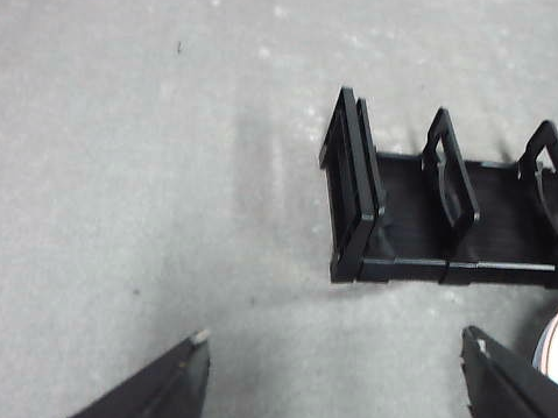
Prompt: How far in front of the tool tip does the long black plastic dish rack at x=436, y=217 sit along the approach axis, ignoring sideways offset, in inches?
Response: approximately 11.2 in

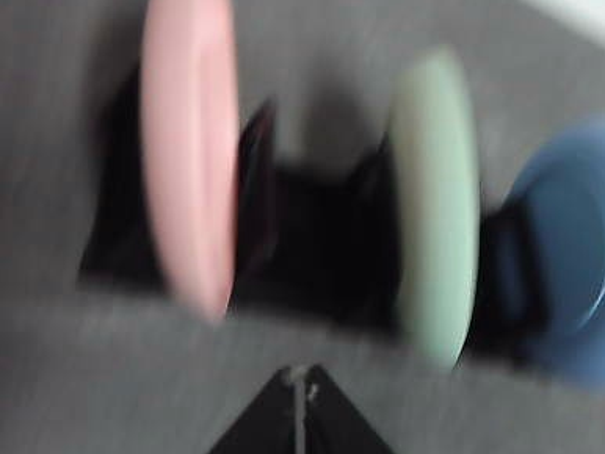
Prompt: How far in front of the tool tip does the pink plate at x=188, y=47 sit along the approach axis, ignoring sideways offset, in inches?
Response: approximately 7.3 in

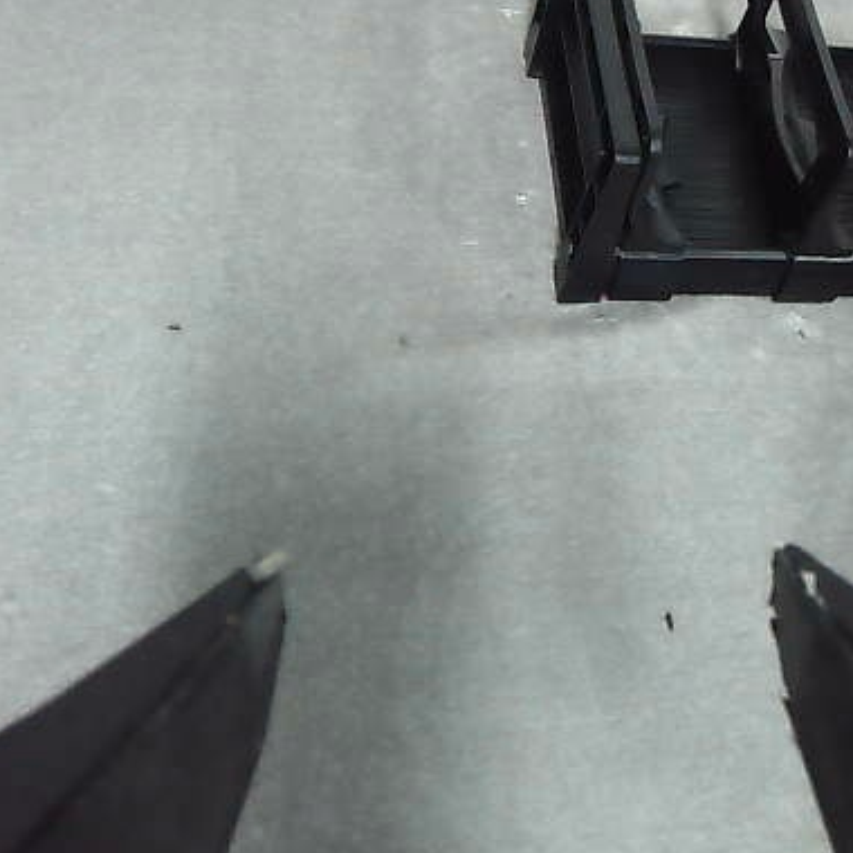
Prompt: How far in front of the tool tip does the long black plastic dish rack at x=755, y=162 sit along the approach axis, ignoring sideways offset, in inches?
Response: approximately 11.6 in

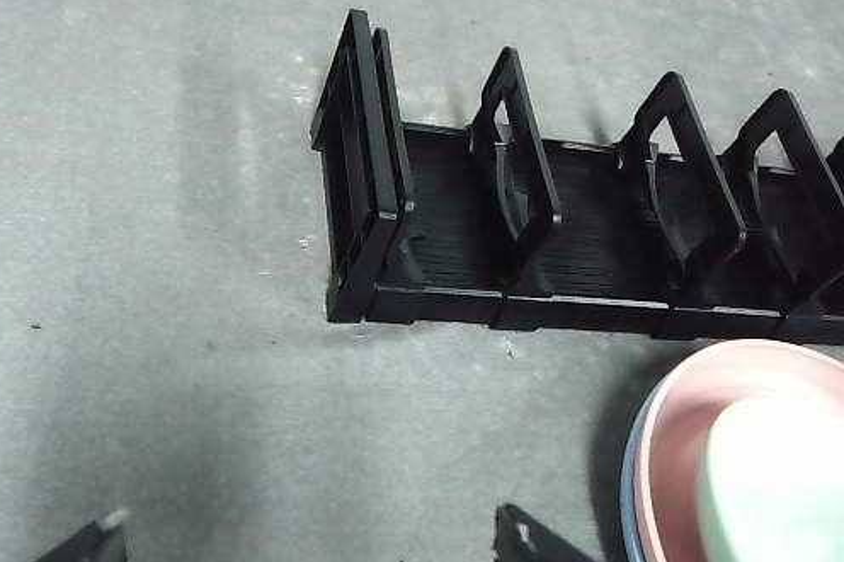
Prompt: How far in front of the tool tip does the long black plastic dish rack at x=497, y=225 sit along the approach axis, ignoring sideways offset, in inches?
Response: approximately 11.0 in

